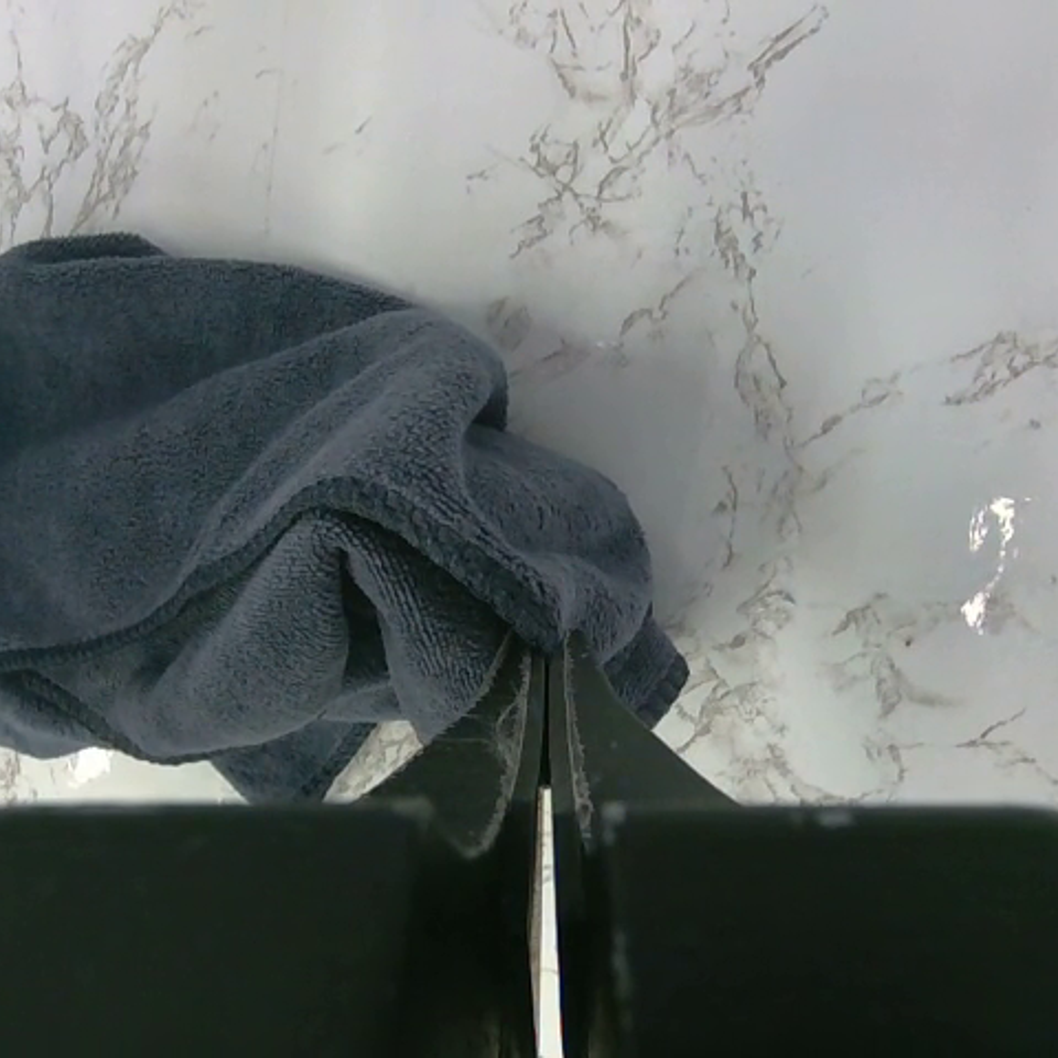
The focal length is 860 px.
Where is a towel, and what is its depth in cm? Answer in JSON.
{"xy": [258, 512], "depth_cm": 15.6}
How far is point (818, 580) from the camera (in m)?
0.201
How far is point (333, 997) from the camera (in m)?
0.030
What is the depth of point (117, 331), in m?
0.232
